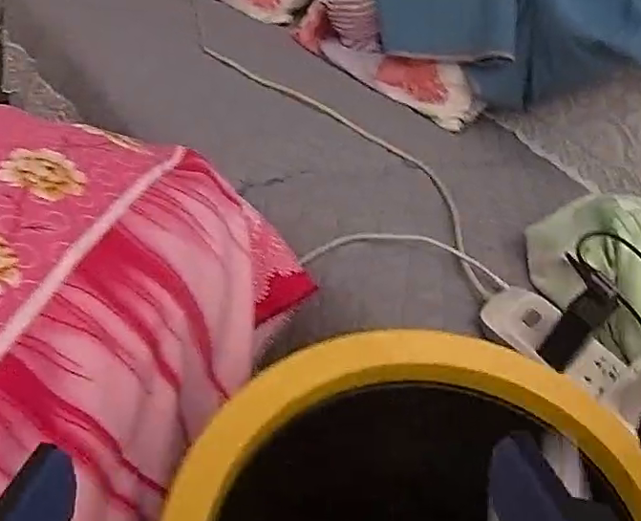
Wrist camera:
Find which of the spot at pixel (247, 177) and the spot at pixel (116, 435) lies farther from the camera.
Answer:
The spot at pixel (247, 177)
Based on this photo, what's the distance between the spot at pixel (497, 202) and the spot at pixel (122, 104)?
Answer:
Roughly 477 mm
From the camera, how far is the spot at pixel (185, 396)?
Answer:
Roughly 282 mm
